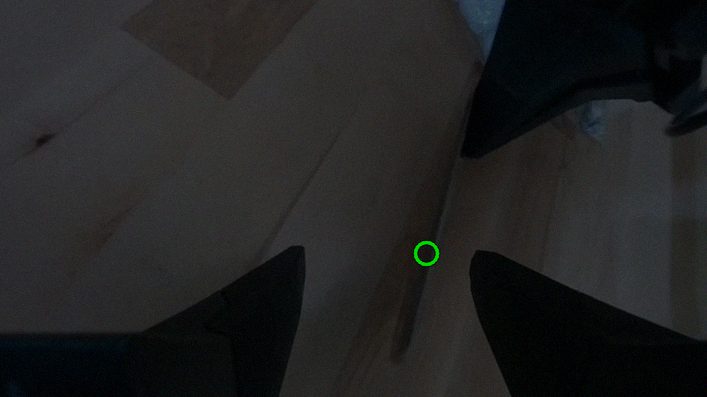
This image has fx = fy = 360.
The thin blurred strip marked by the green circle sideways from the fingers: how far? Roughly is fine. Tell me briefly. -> Something like 2 cm to the right.
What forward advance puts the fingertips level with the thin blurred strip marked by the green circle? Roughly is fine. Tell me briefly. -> 4 cm from the fingertips.
